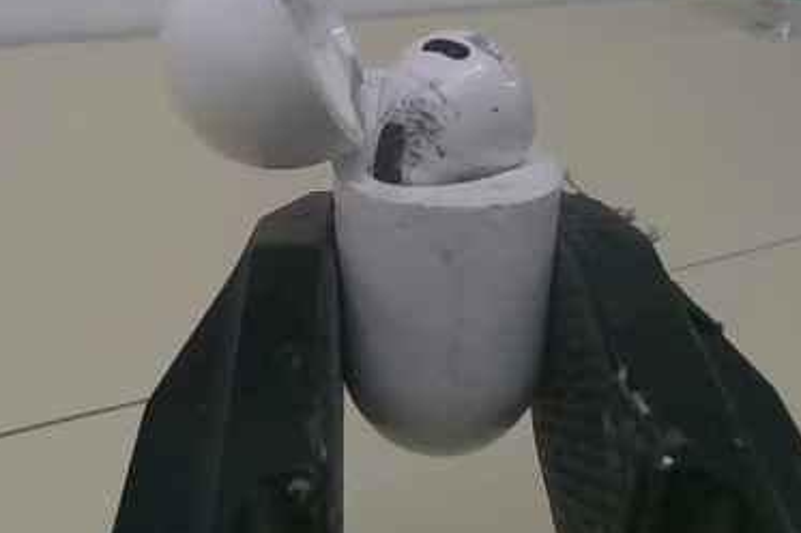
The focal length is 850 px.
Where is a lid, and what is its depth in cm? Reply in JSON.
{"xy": [245, 50], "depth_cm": 6.7}
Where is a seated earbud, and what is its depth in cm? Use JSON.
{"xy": [454, 108], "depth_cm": 7.3}
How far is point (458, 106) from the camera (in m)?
0.07
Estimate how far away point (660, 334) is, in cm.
6.6
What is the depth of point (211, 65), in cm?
6.8
